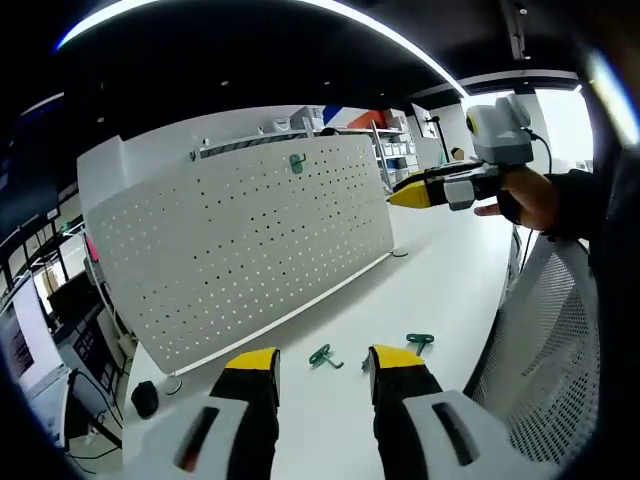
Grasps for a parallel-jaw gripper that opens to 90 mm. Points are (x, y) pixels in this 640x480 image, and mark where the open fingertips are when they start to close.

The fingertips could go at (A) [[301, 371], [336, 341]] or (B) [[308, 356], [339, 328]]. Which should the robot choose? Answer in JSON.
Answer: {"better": "A", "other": "misses"}

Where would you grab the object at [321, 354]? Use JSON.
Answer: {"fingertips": [[305, 359], [333, 355]]}

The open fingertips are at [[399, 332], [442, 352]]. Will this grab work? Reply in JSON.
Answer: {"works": false, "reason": "slips"}

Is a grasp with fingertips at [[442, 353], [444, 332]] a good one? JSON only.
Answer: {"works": false, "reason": "misses"}

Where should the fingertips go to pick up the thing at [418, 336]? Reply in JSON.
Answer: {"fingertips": [[393, 343], [446, 340]]}

